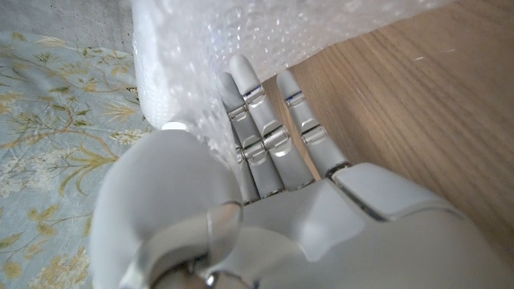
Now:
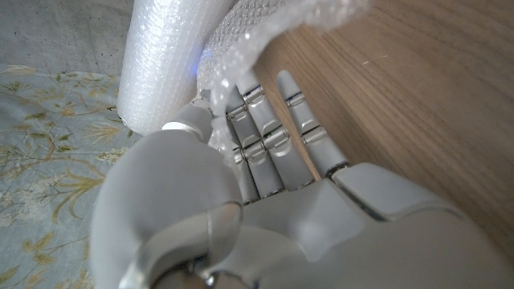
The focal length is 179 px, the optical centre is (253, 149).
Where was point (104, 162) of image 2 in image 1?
[116, 142]
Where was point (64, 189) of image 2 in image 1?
[74, 162]
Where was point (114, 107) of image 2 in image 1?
[133, 88]
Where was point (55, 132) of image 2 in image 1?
[75, 106]
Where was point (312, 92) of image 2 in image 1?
[338, 94]
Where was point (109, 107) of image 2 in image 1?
[128, 88]
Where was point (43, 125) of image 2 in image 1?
[65, 99]
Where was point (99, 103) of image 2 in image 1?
[119, 83]
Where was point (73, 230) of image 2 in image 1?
[77, 206]
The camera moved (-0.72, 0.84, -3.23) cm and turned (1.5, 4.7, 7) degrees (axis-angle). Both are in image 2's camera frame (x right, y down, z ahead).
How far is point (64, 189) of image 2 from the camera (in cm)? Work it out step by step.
In image 1: (74, 162)
Lens distortion: small
With the camera's turn undone = (74, 162) rotated by (-1.5, -4.7, -7) degrees = (45, 193)
Disparity in x = 45 − 64 = -19 px
Pixels from centre = 45 − 253 = -208 px
Depth = (focal length × move right − pixels from centre × move ahead) / disparity = (179 × (-0.72) − (-208) × (-3.23)) / (-19) = (-128.88 − 671.84) / (-19) = -800.72 / (-19) = 42.1 cm
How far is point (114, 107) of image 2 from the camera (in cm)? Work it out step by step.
In image 1: (133, 88)
Lens distortion: small, but non-square pixels can throw off triangulation
Depth by eye ≈ 67.5 cm
